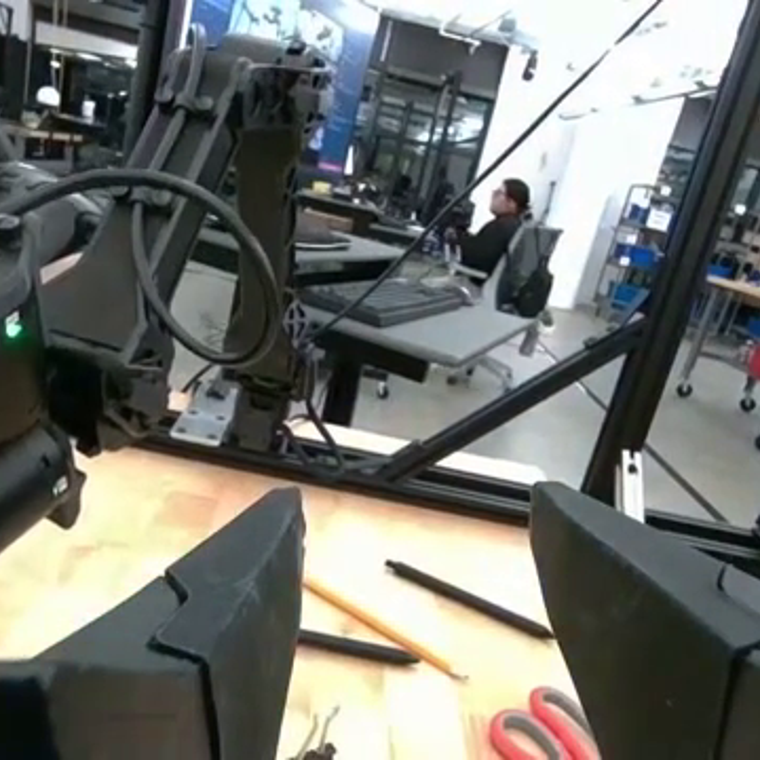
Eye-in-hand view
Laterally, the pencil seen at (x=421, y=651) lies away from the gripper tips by 3.9 centimetres to the right.
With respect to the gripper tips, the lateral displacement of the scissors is 11.6 centimetres to the right.
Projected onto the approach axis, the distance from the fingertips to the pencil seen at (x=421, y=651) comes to 29.0 centimetres.
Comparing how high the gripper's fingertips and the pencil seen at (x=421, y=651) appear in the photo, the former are higher.
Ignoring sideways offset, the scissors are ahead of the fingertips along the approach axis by 23.3 centimetres.
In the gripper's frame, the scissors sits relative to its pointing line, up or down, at 29.0 centimetres down.
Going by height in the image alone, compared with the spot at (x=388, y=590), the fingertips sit higher.
